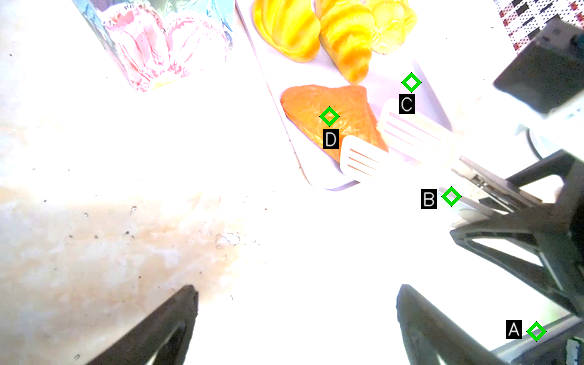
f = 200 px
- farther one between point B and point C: point C
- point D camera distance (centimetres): 21.0
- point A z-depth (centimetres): 28.5
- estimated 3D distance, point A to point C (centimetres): 37.9
